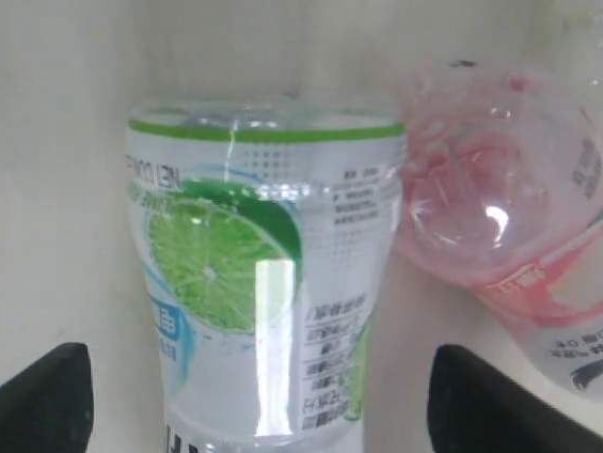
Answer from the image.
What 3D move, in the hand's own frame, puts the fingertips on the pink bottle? Right: 68 mm, up: 37 mm and forward: 41 mm
